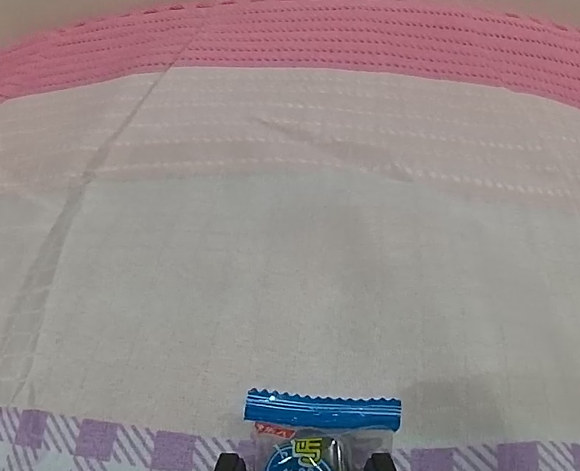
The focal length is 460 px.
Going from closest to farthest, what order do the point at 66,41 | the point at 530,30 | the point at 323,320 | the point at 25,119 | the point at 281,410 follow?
1. the point at 281,410
2. the point at 323,320
3. the point at 25,119
4. the point at 530,30
5. the point at 66,41

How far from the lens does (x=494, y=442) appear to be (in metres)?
0.117

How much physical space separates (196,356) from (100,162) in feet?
0.447

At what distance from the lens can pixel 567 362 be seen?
136mm

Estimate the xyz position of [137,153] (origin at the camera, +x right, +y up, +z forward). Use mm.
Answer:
(-79, 46, 231)

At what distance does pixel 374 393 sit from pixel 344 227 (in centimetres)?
7.3

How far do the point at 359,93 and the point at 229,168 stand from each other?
10.4cm

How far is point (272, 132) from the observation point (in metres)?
0.236

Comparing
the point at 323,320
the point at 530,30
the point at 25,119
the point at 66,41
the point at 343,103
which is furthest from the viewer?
the point at 66,41

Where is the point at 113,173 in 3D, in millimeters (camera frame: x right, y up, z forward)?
(-88, 35, 220)

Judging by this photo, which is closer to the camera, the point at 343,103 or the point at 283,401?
the point at 283,401

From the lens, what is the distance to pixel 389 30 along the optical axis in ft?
1.112

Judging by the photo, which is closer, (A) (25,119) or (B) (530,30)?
(A) (25,119)

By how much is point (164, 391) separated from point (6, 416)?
0.202 ft

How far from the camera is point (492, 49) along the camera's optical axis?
1.082 feet

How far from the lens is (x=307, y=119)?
245mm

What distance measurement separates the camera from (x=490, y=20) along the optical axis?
0.357 m

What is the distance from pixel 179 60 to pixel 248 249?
205mm

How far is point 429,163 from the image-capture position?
21.6 cm

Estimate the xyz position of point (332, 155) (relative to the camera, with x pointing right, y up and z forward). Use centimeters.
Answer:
(2.0, 3.9, 22.0)

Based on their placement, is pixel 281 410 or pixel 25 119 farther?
pixel 25 119

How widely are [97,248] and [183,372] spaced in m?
0.075

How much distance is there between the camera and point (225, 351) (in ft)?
0.475
